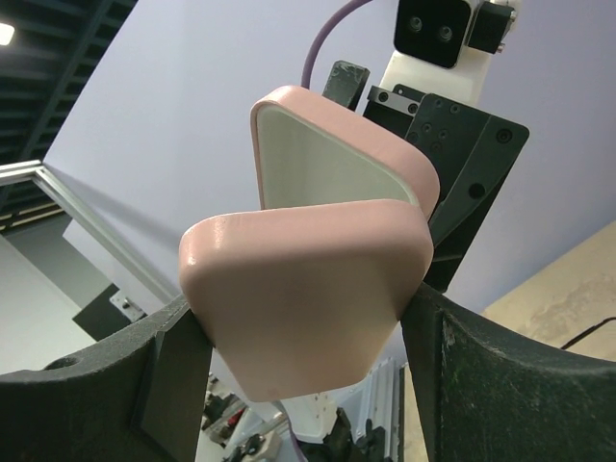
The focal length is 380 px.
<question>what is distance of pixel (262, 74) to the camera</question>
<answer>27.5 inches</answer>
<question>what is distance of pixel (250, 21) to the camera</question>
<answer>26.4 inches</answer>
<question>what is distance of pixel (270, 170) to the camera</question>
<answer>6.4 inches</answer>
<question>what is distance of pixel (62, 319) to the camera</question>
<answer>81.0 inches</answer>
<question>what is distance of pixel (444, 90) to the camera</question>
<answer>8.8 inches</answer>
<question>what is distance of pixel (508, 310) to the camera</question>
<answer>25.9 inches</answer>
